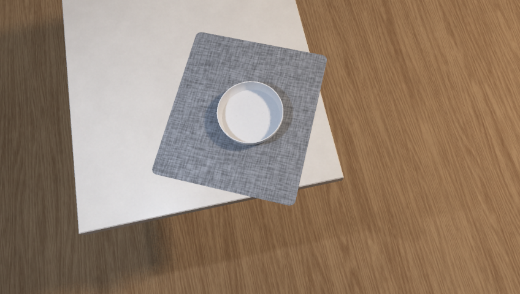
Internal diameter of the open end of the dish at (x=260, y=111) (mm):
137 mm
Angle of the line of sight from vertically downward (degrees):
18 degrees
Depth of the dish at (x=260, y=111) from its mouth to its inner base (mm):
27 mm
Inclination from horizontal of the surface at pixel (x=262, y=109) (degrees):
0 degrees
